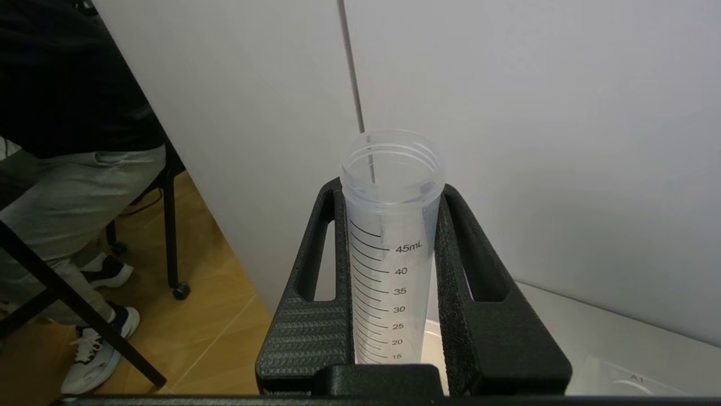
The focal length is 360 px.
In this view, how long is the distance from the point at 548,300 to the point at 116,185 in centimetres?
121.9

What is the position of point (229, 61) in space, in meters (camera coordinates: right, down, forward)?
(-0.149, -0.163, 0.424)

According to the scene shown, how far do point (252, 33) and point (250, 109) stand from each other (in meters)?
0.111

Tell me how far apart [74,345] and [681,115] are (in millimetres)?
1794

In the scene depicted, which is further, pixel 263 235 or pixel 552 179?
pixel 263 235

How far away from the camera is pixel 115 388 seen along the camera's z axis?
1185 mm

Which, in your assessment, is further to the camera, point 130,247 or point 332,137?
point 130,247

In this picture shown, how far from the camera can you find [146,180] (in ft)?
4.008

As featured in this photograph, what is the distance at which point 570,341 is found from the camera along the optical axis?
321 mm

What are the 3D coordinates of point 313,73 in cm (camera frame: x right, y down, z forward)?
(-4.3, -12.7, 36.3)

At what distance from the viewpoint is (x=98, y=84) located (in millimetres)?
1010

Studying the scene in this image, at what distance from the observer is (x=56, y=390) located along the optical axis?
1222 mm

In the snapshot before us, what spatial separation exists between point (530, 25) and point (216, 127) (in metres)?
0.451

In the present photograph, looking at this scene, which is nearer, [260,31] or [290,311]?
[290,311]

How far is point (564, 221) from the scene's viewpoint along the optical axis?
0.313 metres

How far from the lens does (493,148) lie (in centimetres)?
30.5

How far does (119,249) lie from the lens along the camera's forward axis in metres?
1.737

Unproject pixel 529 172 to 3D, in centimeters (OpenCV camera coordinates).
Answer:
(14.3, -2.3, 30.0)

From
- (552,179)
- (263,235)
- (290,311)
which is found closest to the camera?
(290,311)

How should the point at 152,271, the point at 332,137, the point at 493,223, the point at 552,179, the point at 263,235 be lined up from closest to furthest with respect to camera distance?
the point at 552,179, the point at 493,223, the point at 332,137, the point at 263,235, the point at 152,271

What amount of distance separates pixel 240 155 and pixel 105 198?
79.5 cm

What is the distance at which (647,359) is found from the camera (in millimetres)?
299

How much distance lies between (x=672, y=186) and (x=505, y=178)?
0.368 feet
